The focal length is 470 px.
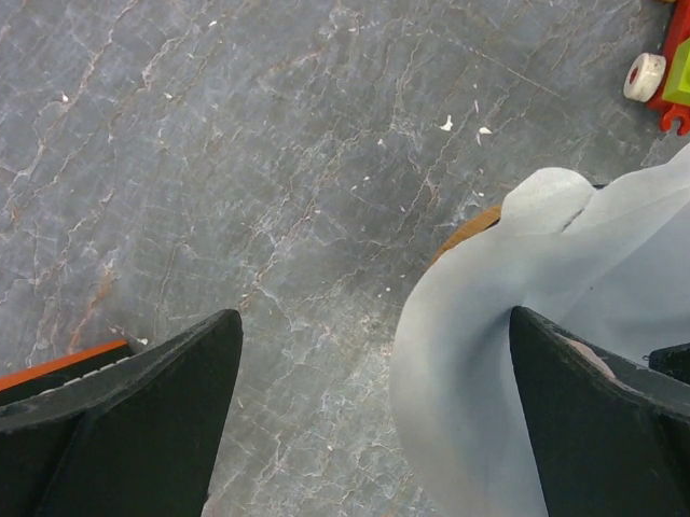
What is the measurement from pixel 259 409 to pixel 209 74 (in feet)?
0.79

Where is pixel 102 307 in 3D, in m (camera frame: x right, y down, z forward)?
(-0.178, 0.036, 0.357)

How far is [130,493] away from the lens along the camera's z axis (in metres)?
0.09

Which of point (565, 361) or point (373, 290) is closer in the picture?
point (565, 361)

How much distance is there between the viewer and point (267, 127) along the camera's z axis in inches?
12.97

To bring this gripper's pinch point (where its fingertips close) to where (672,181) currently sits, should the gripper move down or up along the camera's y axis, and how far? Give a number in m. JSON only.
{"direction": "up", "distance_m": 0.043}

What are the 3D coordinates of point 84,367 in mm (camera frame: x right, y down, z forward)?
(-161, 68, 300)

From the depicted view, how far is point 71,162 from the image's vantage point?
355 millimetres

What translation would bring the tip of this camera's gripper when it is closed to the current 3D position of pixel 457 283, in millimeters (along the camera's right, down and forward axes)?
(28, -11, 4)

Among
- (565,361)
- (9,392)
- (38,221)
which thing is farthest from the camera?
(38,221)

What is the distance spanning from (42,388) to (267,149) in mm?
196

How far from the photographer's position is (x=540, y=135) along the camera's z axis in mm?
299

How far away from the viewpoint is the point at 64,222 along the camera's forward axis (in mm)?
358

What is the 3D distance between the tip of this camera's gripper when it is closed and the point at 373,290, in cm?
17.4

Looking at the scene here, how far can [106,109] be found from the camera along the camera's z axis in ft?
1.14

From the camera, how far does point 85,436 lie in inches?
2.88

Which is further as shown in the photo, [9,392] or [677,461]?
[9,392]

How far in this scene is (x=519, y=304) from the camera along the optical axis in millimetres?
153

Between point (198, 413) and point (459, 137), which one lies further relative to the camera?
point (459, 137)

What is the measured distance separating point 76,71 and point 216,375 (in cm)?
32.1

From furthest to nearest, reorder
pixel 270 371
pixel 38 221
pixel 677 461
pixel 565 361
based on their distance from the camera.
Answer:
pixel 38 221, pixel 270 371, pixel 565 361, pixel 677 461

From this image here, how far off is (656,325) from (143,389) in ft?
0.49

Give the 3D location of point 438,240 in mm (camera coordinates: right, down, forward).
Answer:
(64, -12, 314)

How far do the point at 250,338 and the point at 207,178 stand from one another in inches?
4.65

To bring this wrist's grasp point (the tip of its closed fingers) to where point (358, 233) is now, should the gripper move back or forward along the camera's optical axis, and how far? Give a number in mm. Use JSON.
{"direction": "forward", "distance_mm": 174}

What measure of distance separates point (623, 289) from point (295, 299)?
0.736ft

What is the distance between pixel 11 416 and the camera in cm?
7.5
